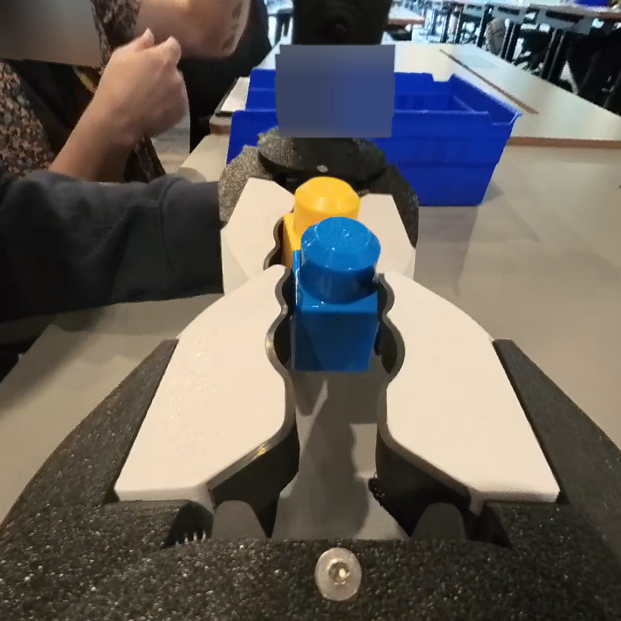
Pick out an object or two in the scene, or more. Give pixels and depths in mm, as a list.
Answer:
- yellow block (326, 203): 154 mm
- blue one-stud block (336, 315): 130 mm

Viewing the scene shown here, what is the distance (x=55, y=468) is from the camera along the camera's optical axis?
68 mm

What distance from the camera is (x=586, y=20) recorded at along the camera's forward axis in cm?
254.1

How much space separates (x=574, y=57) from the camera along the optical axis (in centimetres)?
292.1

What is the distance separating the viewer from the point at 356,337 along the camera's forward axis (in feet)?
0.452

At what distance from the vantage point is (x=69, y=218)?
0.292 m

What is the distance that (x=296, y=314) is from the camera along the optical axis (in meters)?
0.132

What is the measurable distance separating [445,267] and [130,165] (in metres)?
0.424

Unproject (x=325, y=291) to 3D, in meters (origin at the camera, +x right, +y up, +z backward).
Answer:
(0.006, 0.006, -0.127)

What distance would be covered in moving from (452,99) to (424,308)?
55.1cm

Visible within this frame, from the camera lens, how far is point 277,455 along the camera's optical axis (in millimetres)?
70

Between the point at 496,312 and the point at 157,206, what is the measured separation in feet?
0.891

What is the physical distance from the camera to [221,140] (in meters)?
0.601

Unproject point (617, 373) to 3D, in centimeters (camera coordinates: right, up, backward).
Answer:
(21.1, -4.3, -25.4)

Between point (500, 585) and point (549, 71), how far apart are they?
4577 mm
